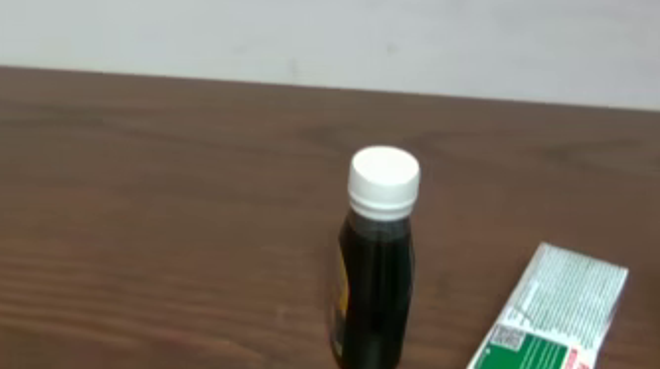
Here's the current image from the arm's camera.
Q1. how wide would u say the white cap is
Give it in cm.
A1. Around 2.9 cm, I'd say.

